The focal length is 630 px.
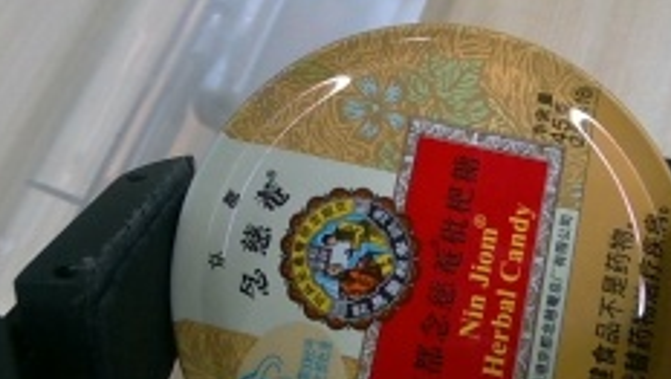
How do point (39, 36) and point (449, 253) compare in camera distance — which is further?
point (39, 36)

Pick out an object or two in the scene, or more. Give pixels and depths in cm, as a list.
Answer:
- round gold candy tin [435,273]: 7.5 cm

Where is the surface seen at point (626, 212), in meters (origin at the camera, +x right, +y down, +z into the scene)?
(0.035, 0.003, 0.074)

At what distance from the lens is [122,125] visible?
231 millimetres

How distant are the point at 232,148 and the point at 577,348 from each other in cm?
4.8

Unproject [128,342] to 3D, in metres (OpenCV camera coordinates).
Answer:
(-0.023, 0.017, 0.073)

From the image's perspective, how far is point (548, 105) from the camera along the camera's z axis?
0.245ft

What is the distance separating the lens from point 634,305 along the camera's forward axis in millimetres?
73

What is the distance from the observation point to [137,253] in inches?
2.97

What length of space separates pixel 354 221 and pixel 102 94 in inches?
7.27

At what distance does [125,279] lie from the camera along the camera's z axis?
0.072 m

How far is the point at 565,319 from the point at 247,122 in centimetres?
4.5

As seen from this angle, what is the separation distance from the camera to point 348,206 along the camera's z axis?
77mm

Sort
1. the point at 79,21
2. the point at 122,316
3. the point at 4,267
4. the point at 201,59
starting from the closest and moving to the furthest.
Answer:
the point at 122,316 → the point at 201,59 → the point at 4,267 → the point at 79,21

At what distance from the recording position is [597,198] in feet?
0.242

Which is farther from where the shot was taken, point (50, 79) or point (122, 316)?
point (50, 79)

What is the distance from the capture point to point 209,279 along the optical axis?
0.079m

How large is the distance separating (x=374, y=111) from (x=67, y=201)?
179 millimetres
